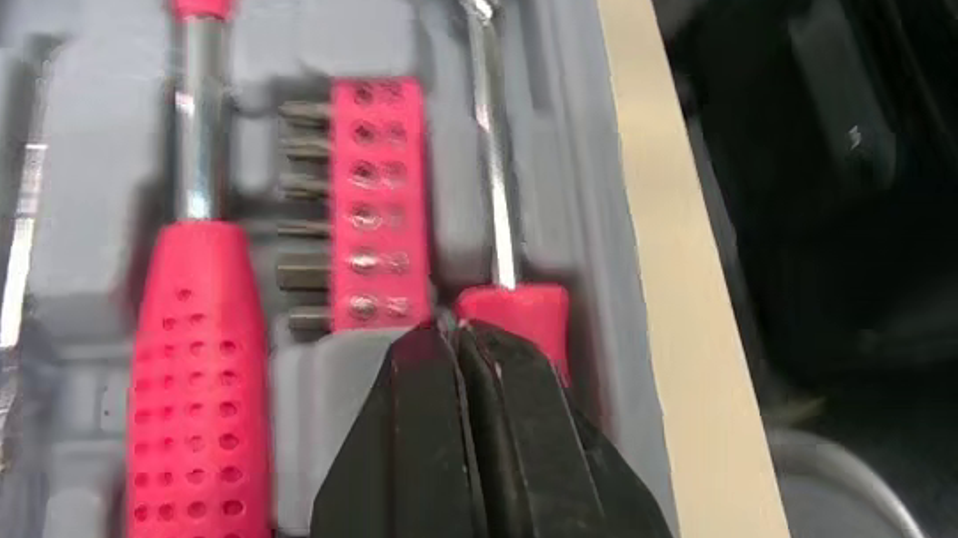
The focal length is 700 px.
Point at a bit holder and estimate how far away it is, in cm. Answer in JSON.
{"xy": [369, 206], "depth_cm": 11.8}
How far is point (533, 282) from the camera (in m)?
0.12
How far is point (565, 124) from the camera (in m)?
0.13
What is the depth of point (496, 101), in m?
0.13
